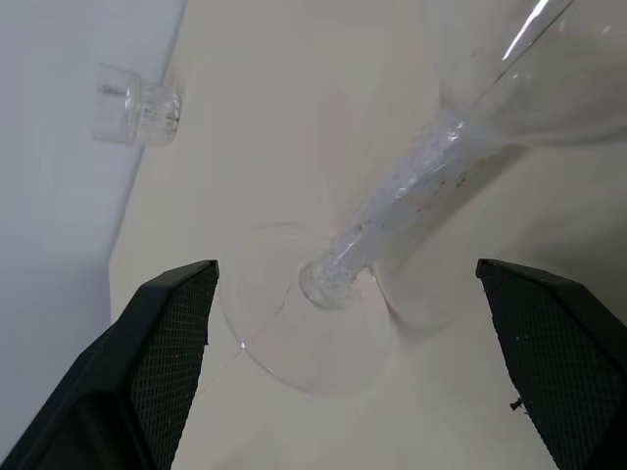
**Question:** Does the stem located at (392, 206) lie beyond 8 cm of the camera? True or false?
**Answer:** True

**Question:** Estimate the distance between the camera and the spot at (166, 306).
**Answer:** The camera is 6.9 cm from the spot at (166, 306).

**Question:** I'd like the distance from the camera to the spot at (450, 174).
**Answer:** I'd estimate 12.6 cm.

